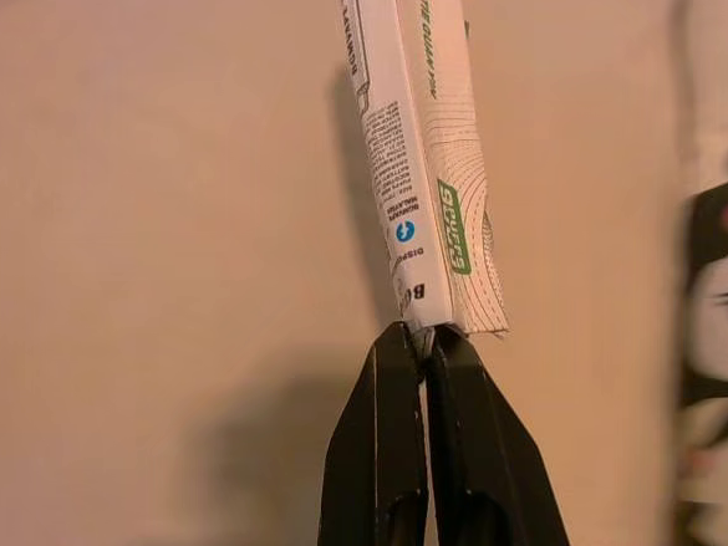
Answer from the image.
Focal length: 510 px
**What is the depth value of the surface at [476, 401]? Give it in millimeters.**
76 mm

**What is the depth value of the surface at [667, 108]? Give it in millimeters.**
281 mm

**What is the depth value of the surface at [675, 193]? Give it in millimeters.**
236 mm

**What is the depth value of the surface at [402, 142]? Give it in millimeters.**
114 mm

**What is the depth value of the surface at [418, 347]? Give it in millimeters.**
99 mm

**What is the depth value of the surface at [361, 93]? Give it in millimeters.**
122 mm

**Report the depth value at the surface at [184, 423]. Give it in millimeters.**
133 mm

**Please compute the straight-line distance between the surface at [361, 93] and the surface at [418, 347]. Give it in millimeters.**
64 mm

